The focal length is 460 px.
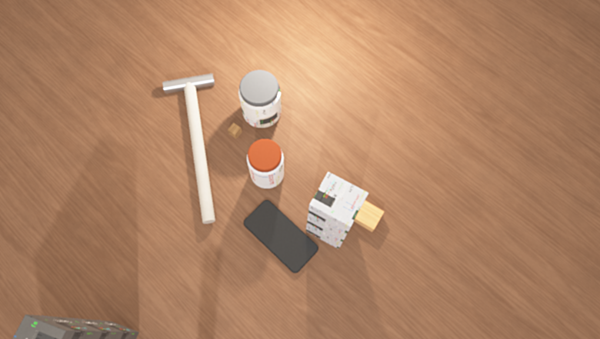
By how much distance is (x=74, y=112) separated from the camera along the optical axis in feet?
3.34

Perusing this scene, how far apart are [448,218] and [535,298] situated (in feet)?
0.72

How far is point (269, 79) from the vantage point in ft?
3.05

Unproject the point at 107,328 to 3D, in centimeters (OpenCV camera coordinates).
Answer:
(-31.1, 25.7, 74.8)

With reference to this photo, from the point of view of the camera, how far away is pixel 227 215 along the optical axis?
0.94 metres

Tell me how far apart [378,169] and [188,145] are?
40.9 cm

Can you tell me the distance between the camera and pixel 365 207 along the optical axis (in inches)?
36.67

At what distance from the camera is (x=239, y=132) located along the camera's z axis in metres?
1.00

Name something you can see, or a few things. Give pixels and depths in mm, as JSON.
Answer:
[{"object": "phone", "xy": [281, 236], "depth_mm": 924}, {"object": "box", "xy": [334, 209], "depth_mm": 744}, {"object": "jar", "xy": [260, 98], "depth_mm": 913}, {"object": "hammer", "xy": [196, 137], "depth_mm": 975}]

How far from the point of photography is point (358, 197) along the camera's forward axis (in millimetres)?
752

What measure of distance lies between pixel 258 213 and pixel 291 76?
1.086 ft

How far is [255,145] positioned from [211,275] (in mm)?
269

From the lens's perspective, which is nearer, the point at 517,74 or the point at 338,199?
the point at 338,199

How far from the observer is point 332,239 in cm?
87.7

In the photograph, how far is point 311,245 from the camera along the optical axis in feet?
3.01

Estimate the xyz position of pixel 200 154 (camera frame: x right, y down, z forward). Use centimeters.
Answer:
(-20.8, -3.2, 96.2)

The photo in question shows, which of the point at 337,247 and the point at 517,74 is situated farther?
the point at 517,74

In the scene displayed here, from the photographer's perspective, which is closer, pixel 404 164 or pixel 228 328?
pixel 228 328
